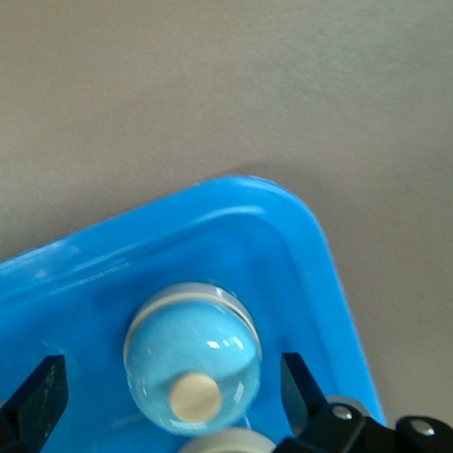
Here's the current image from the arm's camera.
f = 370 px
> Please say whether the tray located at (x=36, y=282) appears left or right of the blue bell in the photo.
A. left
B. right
A.
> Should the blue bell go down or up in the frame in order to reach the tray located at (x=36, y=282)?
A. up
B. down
A.
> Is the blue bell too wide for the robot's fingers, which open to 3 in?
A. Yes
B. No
B.
